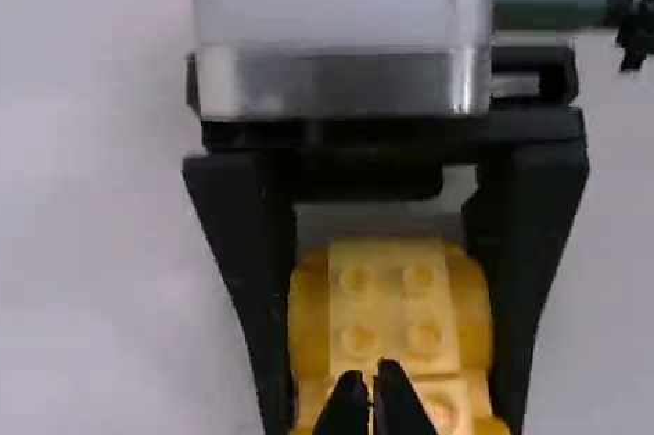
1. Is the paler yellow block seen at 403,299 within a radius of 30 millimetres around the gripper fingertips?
no
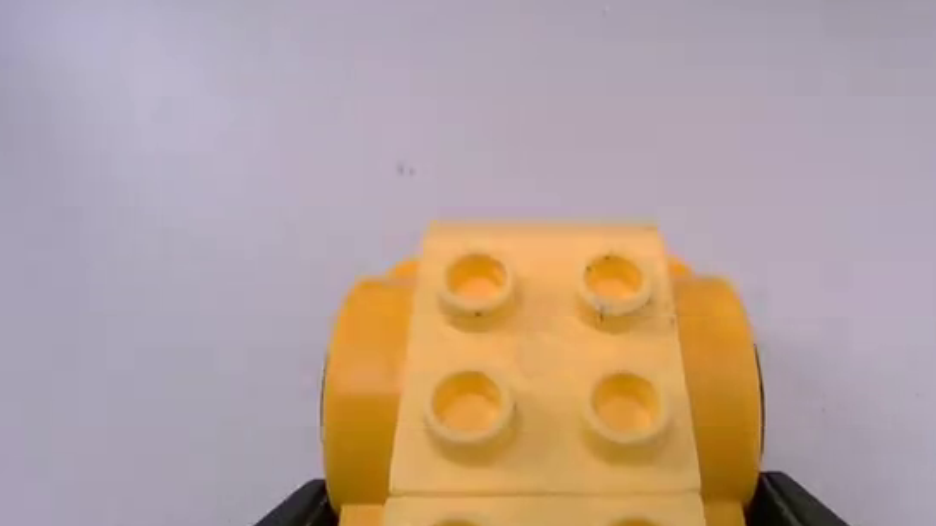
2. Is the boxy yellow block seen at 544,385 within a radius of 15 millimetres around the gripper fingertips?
no
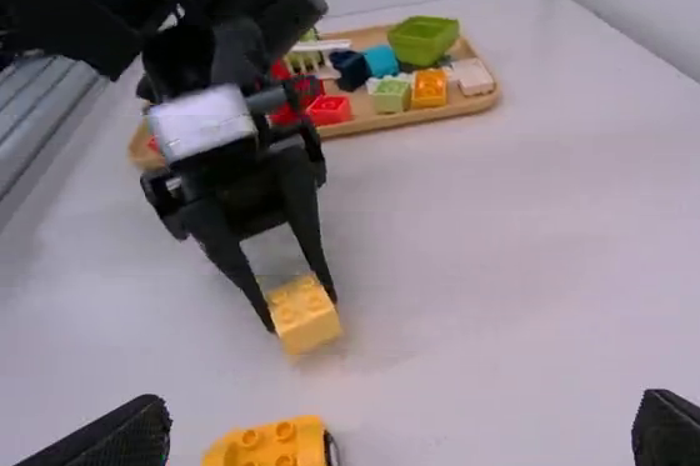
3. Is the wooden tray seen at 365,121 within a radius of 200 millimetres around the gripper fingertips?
no
